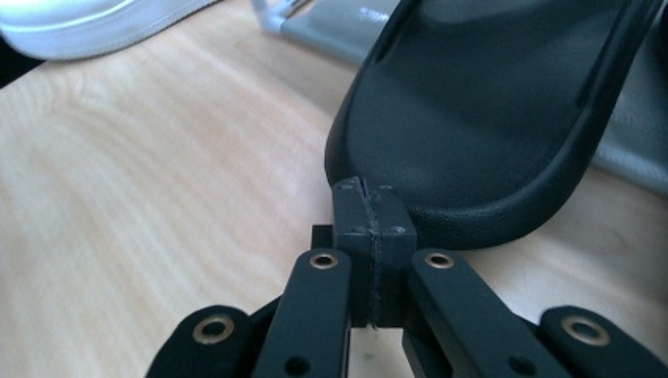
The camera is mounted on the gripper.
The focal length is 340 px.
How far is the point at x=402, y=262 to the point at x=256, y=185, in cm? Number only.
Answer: 11.3
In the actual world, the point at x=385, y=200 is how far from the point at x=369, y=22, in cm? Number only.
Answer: 17.2
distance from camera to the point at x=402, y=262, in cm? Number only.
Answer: 7.8
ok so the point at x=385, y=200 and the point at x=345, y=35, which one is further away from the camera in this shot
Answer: point at x=345, y=35
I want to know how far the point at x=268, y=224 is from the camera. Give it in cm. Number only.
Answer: 16.1
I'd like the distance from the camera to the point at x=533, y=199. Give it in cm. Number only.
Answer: 9.4
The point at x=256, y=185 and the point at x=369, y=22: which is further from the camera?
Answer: point at x=369, y=22
